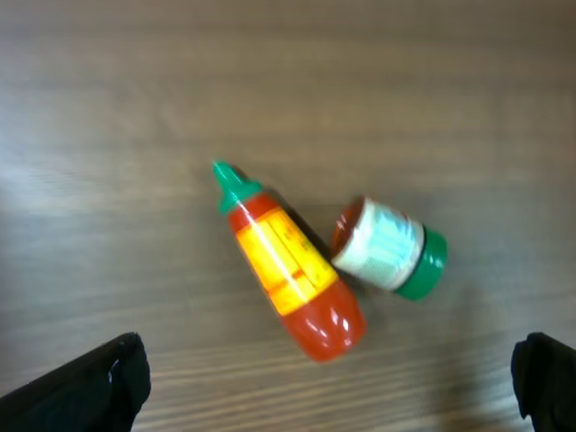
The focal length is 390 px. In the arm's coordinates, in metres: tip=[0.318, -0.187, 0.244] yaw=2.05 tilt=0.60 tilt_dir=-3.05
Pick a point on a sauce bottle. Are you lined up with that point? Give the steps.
Sauce bottle: at (287, 264)
Where the gripper would land if lowered straight down: (265, 284)
Error right in the picture: about 0.016 m
Error up in the picture: about 0.015 m
Picture right, in the arm's axes = (cos(yaw), sin(yaw)) = (cos(2.05), sin(2.05)) = (-0.461, 0.887)
Picture up, in the arm's axes = (-sin(yaw), cos(yaw)) = (-0.887, -0.461)
Move = error right * picture right + error up * picture up = 0.016 * (-0.461, 0.887) + 0.015 * (-0.887, -0.461) = (-0.021, 0.007) m
New position = tip + move = (0.318, -0.187) + (-0.021, 0.007) = (0.297, -0.180) m
Distance to move = sqrt((-0.021)^2 + 0.007^2) = 0.022 m
Lined up (within 0.02 m)? 0.022 >= 0.02, so no
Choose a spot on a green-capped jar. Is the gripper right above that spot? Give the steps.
Green-capped jar: at (391, 249)
Where the gripper would land if lowered straight down: (265, 284)
Error right in the picture: about 0.096 m
Error up in the picture: about 0.029 m
Picture right, in the arm's axes = (cos(yaw), sin(yaw)) = (cos(2.05), sin(2.05)) = (-0.461, 0.887)
Picture up, in the arm's axes = (-sin(yaw), cos(yaw)) = (-0.887, -0.461)
Move = error right * picture right + error up * picture up = 0.096 * (-0.461, 0.887) + 0.029 * (-0.887, -0.461) = (-0.070, 0.072) m
New position = tip + move = (0.318, -0.187) + (-0.070, 0.072) = (0.248, -0.115) m
Distance to move = sqrt((-0.070)^2 + 0.072^2) = 0.100 m
Lined up (within 0.02 m)? 0.100 >= 0.02, so no
